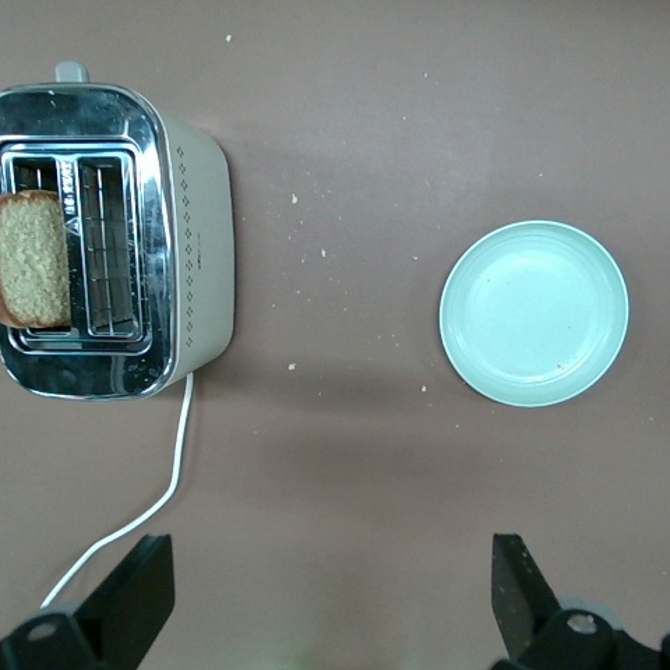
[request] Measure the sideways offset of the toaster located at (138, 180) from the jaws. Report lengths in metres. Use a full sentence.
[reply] Seen from the wrist camera, the toaster located at (138, 180) is offset from the fingertips by 0.165 m left.
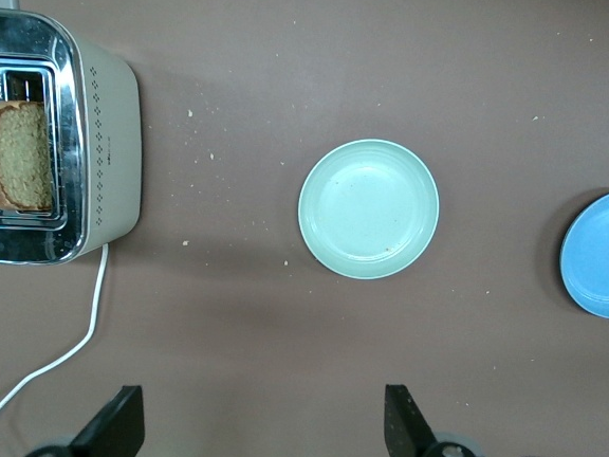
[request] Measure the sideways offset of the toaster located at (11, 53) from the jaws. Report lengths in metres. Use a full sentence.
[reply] Seen from the wrist camera, the toaster located at (11, 53) is offset from the fingertips by 0.253 m left.
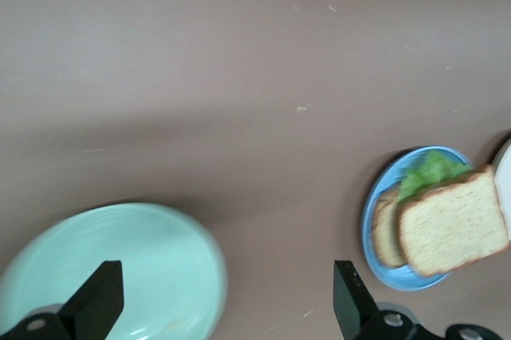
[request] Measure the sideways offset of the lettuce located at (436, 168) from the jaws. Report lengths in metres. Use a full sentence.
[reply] Seen from the wrist camera, the lettuce located at (436, 168) is offset from the fingertips by 0.246 m right.
